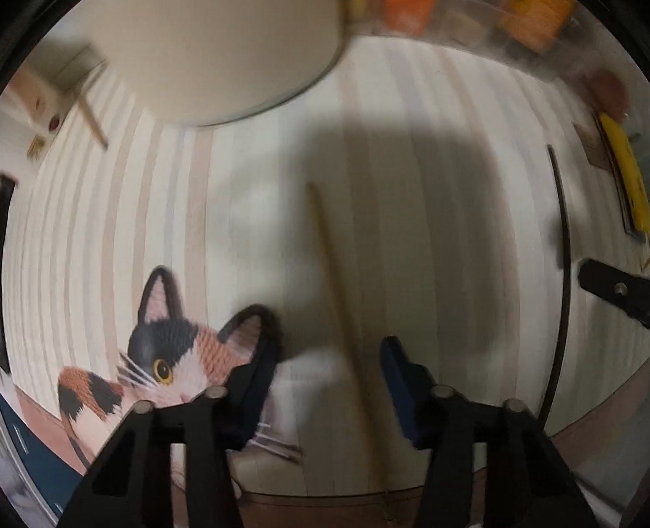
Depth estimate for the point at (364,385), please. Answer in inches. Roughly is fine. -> I'd estimate 5 in.
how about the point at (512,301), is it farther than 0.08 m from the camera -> yes
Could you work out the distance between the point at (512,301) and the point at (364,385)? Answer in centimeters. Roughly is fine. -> roughly 10 cm
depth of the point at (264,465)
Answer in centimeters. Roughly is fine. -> Estimated at 12 cm.
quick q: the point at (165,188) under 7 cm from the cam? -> no
